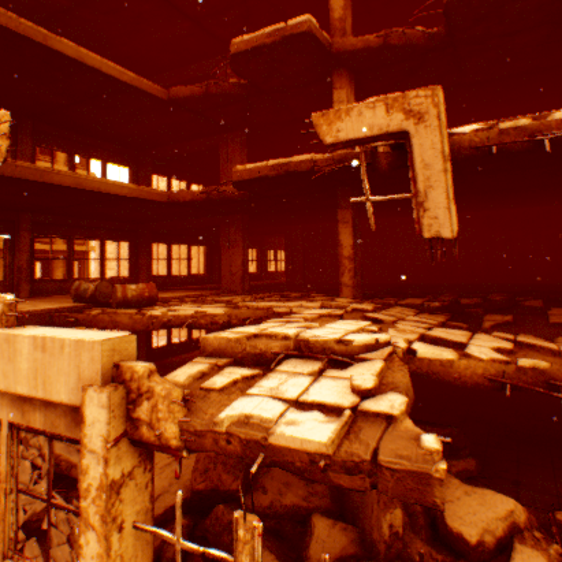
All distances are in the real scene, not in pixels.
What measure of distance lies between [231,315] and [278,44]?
604cm

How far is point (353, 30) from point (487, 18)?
6.46 metres

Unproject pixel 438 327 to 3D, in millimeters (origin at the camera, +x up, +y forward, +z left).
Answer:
(-725, 7514, -2598)

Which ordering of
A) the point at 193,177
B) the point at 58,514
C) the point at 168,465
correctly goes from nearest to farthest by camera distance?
1. the point at 58,514
2. the point at 168,465
3. the point at 193,177

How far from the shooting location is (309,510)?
605 centimetres

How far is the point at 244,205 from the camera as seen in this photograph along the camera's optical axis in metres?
13.2

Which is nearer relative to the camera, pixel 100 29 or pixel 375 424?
pixel 375 424

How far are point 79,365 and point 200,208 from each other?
31.7 ft

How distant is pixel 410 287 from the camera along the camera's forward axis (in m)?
14.2

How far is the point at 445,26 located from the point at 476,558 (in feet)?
30.8

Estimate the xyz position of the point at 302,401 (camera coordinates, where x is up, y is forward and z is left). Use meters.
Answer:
(-1.06, 4.10, -0.19)

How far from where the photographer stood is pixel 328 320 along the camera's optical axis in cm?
739

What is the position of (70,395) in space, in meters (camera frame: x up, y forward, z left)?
(-1.15, 4.55, 2.16)

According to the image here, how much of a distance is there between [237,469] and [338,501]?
1397 mm

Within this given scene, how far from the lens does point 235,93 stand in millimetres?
11729

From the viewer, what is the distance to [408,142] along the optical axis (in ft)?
16.7

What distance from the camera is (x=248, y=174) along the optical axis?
375 inches

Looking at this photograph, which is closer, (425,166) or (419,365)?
(425,166)

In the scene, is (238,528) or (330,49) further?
(330,49)

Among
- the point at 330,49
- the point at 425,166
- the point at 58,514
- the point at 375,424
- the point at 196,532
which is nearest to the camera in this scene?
the point at 375,424

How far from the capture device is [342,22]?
408 inches

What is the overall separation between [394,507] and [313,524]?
1.01m

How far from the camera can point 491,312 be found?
31.6ft
